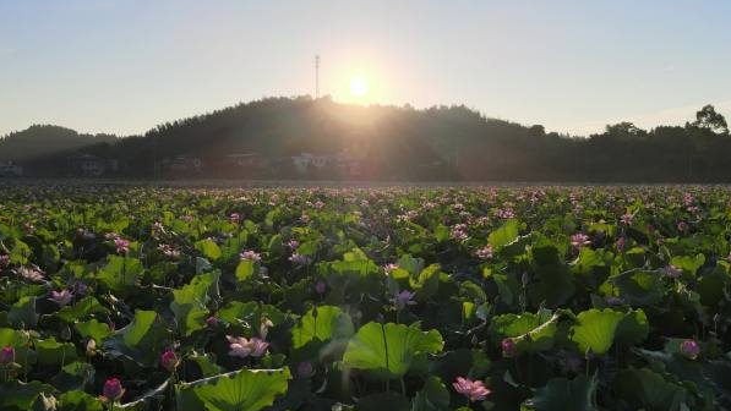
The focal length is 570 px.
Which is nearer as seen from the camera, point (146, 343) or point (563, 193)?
point (146, 343)

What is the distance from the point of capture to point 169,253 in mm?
3448

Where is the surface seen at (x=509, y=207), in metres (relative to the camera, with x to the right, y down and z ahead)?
(1.73, 0.02, 6.90)

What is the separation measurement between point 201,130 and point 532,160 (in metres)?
39.8

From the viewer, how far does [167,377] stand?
70.3 inches

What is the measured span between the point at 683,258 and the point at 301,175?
4064 cm

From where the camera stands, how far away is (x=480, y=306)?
213 cm

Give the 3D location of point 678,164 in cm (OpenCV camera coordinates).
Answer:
(2497, -327, 4617)

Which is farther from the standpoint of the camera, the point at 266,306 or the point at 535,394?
the point at 266,306

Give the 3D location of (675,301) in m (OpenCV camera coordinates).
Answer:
(1.24, 0.38, 2.32)

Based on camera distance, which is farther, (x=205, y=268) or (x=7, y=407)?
(x=205, y=268)

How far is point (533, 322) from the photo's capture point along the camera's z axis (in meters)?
1.78

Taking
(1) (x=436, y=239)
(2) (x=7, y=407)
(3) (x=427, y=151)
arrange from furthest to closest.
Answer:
(3) (x=427, y=151)
(1) (x=436, y=239)
(2) (x=7, y=407)

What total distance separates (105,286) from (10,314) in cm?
61

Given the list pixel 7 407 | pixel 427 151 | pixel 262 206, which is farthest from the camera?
pixel 427 151

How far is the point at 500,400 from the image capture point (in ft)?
5.25

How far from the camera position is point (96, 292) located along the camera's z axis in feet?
8.91

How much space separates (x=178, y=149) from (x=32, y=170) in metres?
16.6

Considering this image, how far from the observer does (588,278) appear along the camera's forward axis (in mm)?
2625

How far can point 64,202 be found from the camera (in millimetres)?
9245

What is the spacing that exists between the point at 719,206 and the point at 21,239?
832 centimetres

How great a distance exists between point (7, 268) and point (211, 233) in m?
1.59

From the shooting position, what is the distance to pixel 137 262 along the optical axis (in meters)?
2.74
